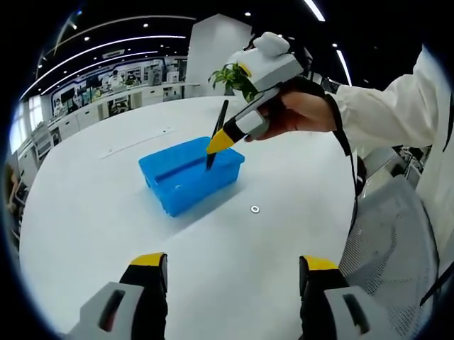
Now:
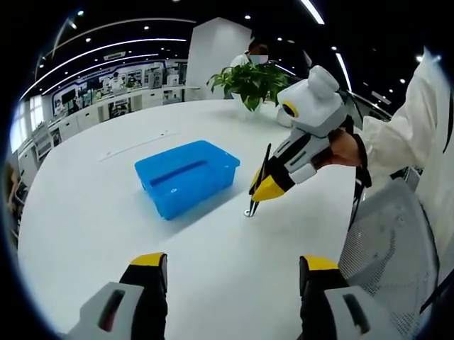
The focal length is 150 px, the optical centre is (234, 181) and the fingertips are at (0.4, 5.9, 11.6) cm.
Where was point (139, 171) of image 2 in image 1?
[143, 167]
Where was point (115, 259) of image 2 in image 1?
[118, 258]
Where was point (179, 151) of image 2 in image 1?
[183, 148]
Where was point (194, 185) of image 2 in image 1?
[198, 182]
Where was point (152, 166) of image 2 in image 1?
[157, 163]
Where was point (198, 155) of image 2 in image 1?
[203, 151]
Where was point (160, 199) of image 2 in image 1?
[166, 196]
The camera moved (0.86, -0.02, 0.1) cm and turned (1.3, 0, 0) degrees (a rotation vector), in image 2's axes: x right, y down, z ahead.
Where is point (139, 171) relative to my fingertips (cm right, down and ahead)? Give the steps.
Same point in image 1: (143, 167)
Lens distortion: too large to triangulate
Estimated depth ≈ 22.6 cm
Right of the camera ≈ -16.6 cm
Down from the camera ≈ -1.8 cm
From the fingertips = (right, down, depth) - fingertips = (-16.6, -1.8, 22.6) - (0.4, 5.9, 11.6) = (-17.0, -7.7, 11.0) cm
Between the fingers? no
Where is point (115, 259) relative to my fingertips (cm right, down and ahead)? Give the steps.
Same point in image 1: (118, 258)
Lens distortion: too large to triangulate
Estimated depth ≈ 14.5 cm
Right of the camera ≈ -17.1 cm
Down from the camera ≈ 11.4 cm
From the fingertips = (right, down, depth) - fingertips = (-17.1, 11.4, 14.5) - (0.4, 5.9, 11.6) = (-17.5, 5.5, 2.9) cm
Between the fingers? no
